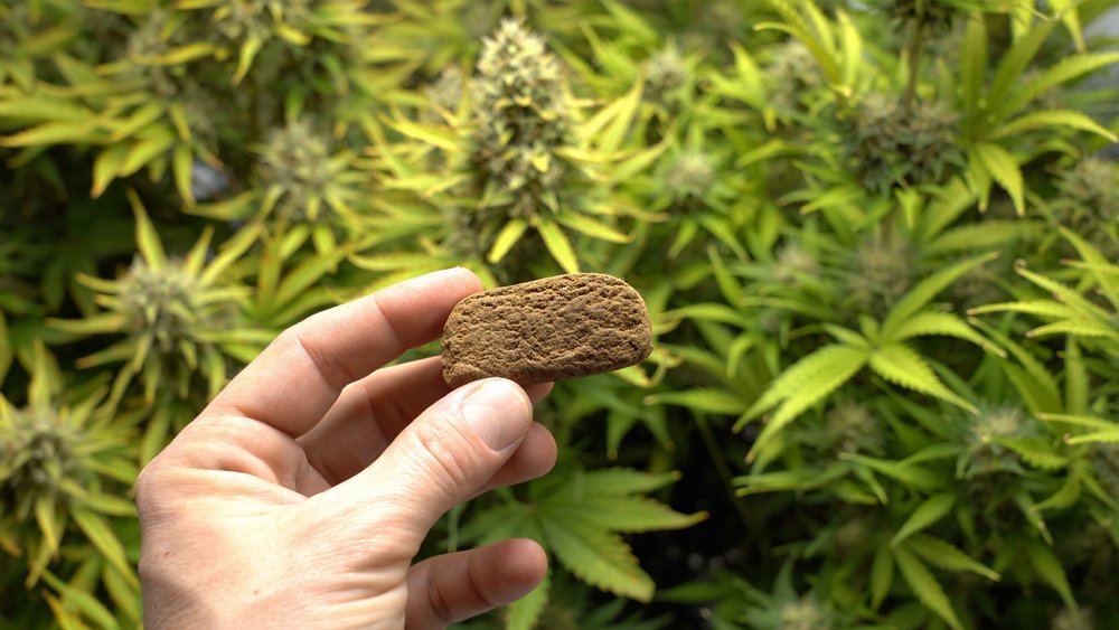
> Length of the straight line joining the brown hash block located at [546, 329] and the serrated green leaf located at [627, 513]?
around 14.4 cm
> What's the spatial distance between the yellow-green leaf located at [595, 555] and the cannabis bud located at [519, 121]?
around 15.9 cm
> Not the length, the width: how wide is the brown hash block located at [546, 329]?
around 2.8 cm
> How wide do my fingers need to spread to hold the yellow-green leaf located at [595, 555]?
around 2.0 cm
